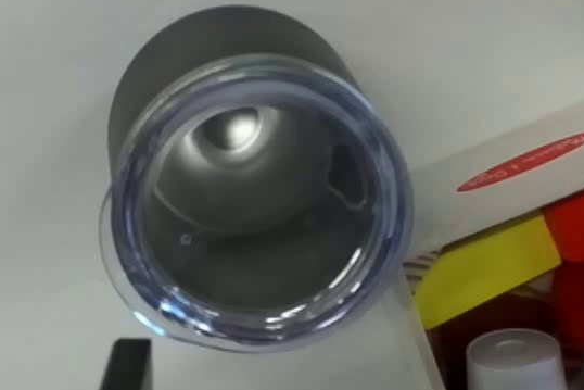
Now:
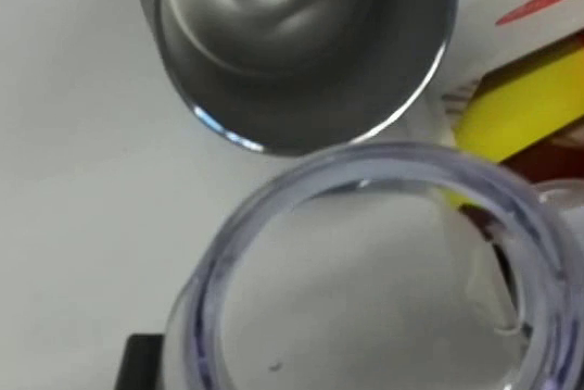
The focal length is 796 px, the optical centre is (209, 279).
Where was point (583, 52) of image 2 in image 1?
[540, 219]
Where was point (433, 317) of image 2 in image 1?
out of view
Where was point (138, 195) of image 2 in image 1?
[111, 322]
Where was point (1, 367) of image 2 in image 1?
out of view
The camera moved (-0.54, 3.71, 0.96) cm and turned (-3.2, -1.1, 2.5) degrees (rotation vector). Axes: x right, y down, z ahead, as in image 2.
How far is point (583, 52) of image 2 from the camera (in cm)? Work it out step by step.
Match in image 1: (540, 219)
Lens distortion: small
Without the rotation = (540, 219) rotated by (3.2, 1.1, -2.5) degrees = (556, 158)
Parallax in y = 158 - 52 = 106 px
Pixels from centre = 158 - 279 = -121 px
Depth = (focal length * move down - pixels from centre * move ahead) / parallax = (796 * 3.71 - (-121) * 0.96) / 106 = (2953.16 - (-116.16)) / 106 = 3069.32 / 106 = 29.0 cm
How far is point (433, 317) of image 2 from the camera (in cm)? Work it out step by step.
Match in image 1: out of view, so can't triangulate
Depth ~ 37.9 cm
